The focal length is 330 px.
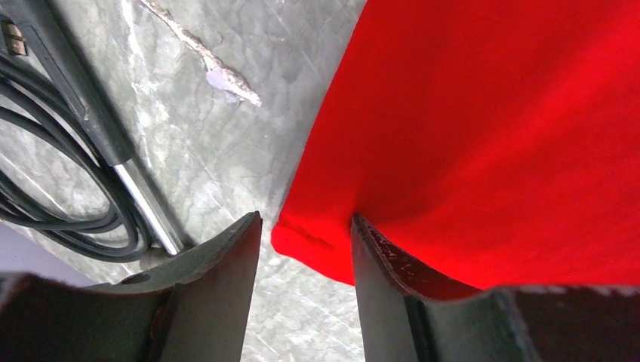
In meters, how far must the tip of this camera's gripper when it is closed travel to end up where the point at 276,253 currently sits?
0.047

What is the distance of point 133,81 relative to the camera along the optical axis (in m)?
0.141

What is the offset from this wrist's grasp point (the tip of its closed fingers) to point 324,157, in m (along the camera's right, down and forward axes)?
(0.008, -0.028, -0.017)

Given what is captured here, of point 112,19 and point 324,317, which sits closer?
point 112,19

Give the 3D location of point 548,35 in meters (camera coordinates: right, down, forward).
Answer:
(0.059, -0.038, 0.082)

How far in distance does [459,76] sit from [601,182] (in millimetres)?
57

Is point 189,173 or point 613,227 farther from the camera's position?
point 189,173

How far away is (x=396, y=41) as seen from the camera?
0.097m

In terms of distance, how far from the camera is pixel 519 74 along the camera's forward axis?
9.0 centimetres

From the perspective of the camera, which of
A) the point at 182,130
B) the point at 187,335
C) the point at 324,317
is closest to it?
the point at 187,335

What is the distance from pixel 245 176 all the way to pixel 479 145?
0.101 m

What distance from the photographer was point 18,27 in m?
0.128

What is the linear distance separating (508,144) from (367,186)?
5.2 centimetres

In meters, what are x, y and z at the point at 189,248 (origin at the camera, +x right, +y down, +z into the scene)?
(-0.081, 0.041, 0.204)

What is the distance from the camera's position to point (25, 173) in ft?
0.713

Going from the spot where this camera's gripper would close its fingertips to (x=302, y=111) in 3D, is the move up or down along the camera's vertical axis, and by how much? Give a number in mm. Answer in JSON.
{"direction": "up", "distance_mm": 45}

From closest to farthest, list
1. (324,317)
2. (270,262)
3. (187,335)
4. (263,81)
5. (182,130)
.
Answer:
(187,335)
(263,81)
(182,130)
(270,262)
(324,317)

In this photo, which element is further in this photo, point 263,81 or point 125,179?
point 125,179

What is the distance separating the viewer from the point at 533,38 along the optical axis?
0.275 feet

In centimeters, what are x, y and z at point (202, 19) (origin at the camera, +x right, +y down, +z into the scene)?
(-4.1, -5.8, 11.5)

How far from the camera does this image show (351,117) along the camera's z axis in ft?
0.384

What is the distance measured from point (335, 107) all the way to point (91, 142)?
0.423ft

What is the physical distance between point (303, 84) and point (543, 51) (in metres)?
0.073

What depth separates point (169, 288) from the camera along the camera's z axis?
6.5 centimetres

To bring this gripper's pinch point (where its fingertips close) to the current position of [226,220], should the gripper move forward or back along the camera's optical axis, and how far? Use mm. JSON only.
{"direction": "forward", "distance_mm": 32}

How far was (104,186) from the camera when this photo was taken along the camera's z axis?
17.0 cm

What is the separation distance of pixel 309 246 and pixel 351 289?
41 millimetres
